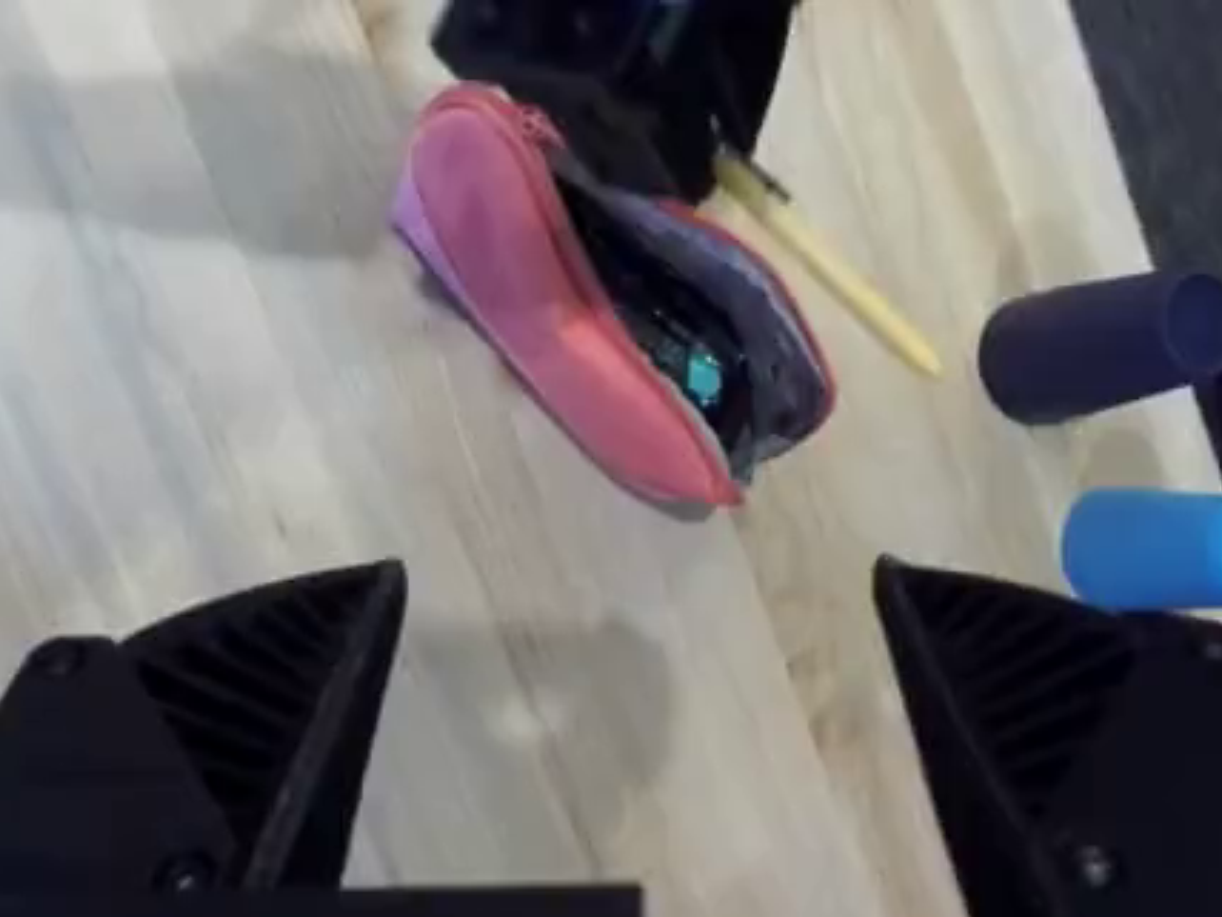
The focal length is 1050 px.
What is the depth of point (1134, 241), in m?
0.633
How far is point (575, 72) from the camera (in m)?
0.257
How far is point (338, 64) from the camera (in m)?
0.499
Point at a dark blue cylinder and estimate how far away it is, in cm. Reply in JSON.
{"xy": [1092, 344], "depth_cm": 52.4}
